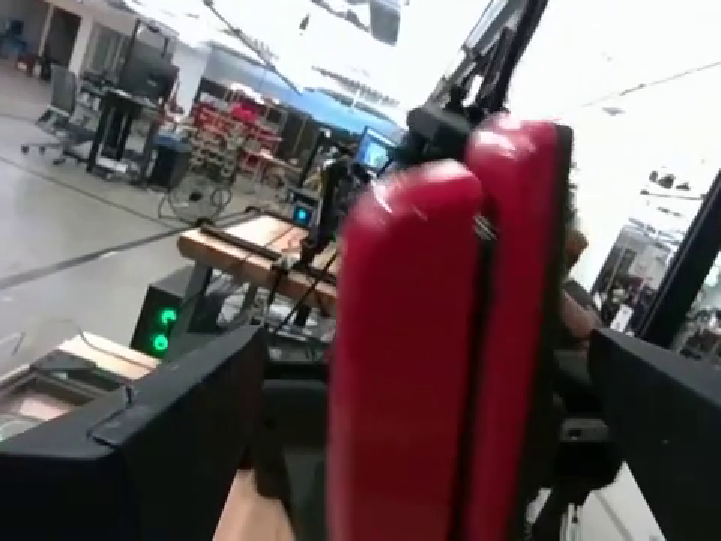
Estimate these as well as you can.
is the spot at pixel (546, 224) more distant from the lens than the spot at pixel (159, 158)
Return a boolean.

False

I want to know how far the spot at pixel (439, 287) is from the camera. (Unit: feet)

The z-distance from the camera to the spot at pixel (439, 287) is 0.3 feet.

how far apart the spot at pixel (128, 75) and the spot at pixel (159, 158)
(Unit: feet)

The vector from the spot at pixel (128, 75) to the spot at pixel (159, 158) has a length of 2.9 feet.

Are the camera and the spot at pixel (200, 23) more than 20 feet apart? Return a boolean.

False

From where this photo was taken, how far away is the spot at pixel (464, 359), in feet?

The distance between the camera and the spot at pixel (464, 359) comes out to 0.3 feet.

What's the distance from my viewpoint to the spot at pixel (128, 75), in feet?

The z-distance from the camera to the spot at pixel (128, 75) is 16.8 feet.

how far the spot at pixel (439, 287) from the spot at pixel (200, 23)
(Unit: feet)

Between the spot at pixel (439, 287) and the spot at pixel (200, 23), the distance is 19.1 feet.

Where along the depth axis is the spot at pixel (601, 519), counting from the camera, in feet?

The spot at pixel (601, 519) has a depth from the camera of 9.5 feet.

